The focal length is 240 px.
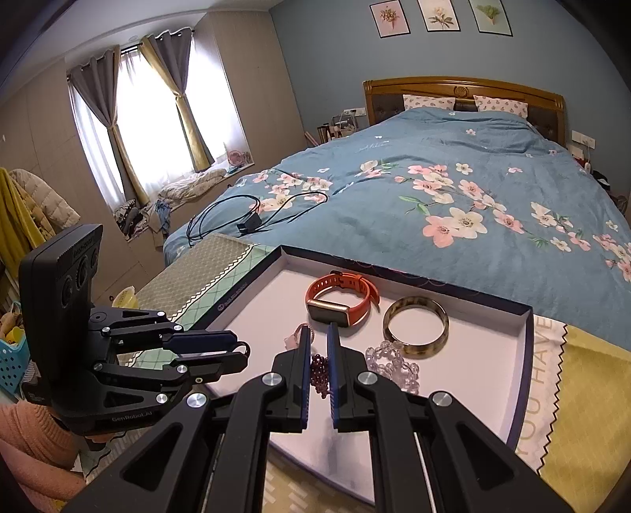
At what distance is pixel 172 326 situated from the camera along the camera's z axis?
0.166m

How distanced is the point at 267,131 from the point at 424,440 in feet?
9.020

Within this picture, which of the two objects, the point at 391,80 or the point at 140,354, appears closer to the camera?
the point at 140,354

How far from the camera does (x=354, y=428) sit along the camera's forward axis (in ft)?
0.224

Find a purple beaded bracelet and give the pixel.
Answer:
[320, 375]

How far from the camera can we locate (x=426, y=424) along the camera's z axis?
0.063 meters

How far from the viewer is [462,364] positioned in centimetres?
16.7

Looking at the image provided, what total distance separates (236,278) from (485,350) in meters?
0.319

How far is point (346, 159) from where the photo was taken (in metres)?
0.962

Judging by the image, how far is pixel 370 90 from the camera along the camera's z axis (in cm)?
174.4

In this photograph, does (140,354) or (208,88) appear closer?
(140,354)

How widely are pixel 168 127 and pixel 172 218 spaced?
3.311ft

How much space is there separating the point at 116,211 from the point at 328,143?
1.808 m

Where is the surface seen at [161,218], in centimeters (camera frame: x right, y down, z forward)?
(-132.5, -46.9, 172.2)

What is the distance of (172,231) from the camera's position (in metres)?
1.838

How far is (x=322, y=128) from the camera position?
2.122 m

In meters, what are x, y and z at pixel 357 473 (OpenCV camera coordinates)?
(0.029, 0.140, 0.125)

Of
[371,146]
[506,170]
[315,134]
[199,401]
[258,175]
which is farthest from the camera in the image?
[315,134]
